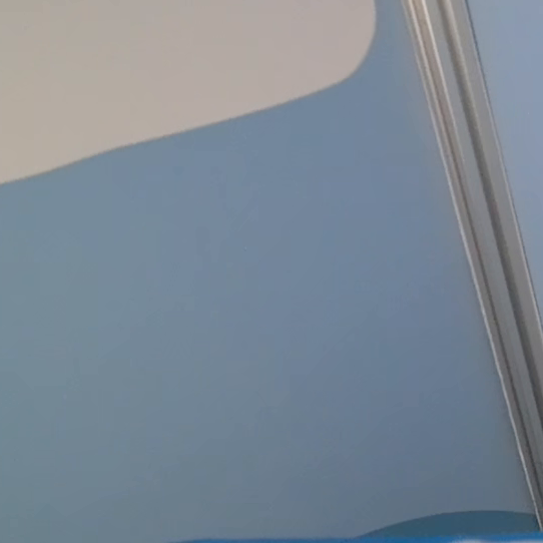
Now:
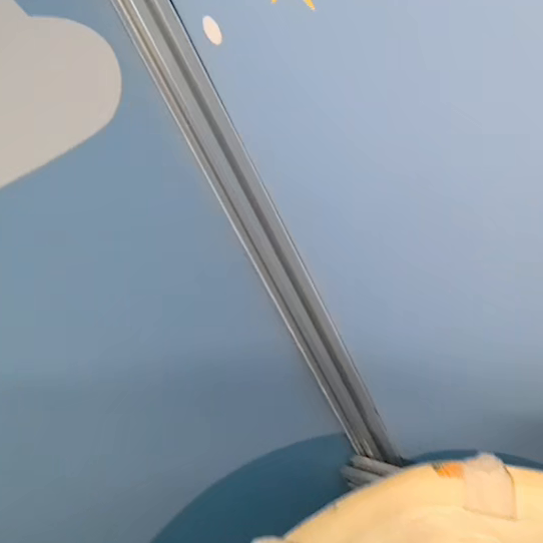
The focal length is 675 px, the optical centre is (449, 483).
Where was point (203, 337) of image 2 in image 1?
[398, 353]
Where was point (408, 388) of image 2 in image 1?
out of view
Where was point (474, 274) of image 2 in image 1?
out of view
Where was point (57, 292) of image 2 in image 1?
[244, 260]
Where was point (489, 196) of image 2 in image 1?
out of view
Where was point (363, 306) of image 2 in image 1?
out of view
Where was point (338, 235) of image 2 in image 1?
out of view
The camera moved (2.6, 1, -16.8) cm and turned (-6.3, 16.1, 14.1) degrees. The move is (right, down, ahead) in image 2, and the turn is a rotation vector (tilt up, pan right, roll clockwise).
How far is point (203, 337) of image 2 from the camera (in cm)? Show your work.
Same point in image 1: (398, 353)
Lens distortion: small, but non-square pixels can throw off triangulation
Depth by eye ~ 65.4 cm
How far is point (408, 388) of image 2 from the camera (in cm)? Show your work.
Same point in image 1: out of view, so can't triangulate
Depth by eye ~ 72.1 cm
